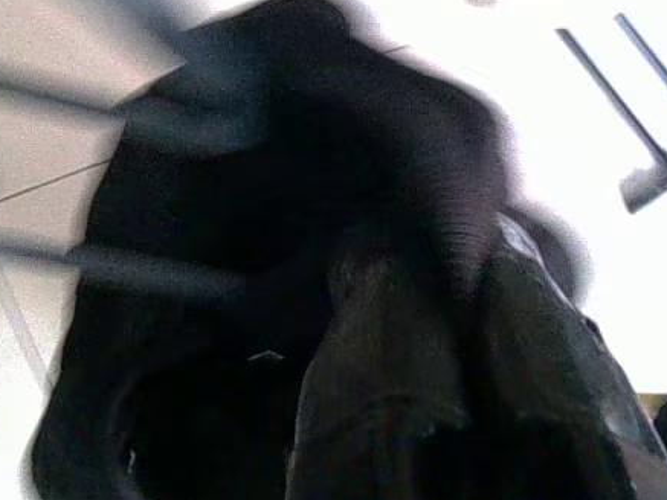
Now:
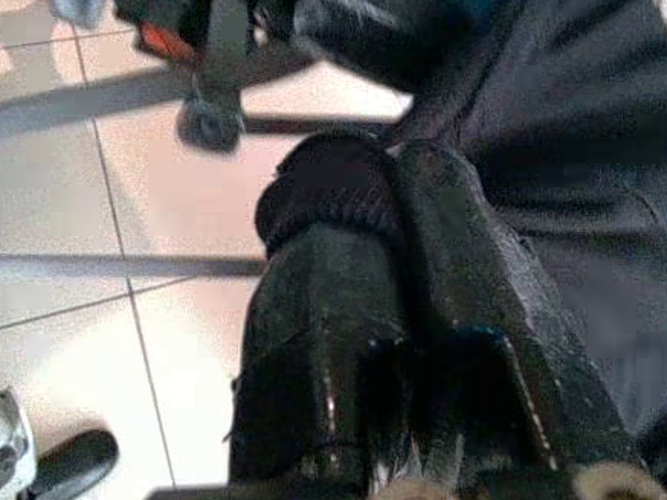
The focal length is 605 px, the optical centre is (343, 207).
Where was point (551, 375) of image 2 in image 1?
on the gripper
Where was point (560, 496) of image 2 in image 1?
on the gripper
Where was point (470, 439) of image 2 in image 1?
on the gripper
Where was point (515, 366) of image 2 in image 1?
on the gripper
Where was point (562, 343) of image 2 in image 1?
on the gripper
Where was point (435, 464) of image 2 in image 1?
moved
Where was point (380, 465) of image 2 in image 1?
on the gripper
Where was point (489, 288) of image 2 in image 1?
on the gripper
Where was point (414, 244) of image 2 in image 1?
on the gripper
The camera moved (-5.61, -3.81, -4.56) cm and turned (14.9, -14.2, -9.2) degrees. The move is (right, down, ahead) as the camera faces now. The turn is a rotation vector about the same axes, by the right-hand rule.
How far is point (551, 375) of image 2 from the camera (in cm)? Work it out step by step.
In image 1: it moves with the camera, so can't triangulate
Depth ≈ 5.9 cm
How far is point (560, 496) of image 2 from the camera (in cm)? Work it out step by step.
In image 1: it moves with the camera, so can't triangulate
Depth ≈ 5.7 cm
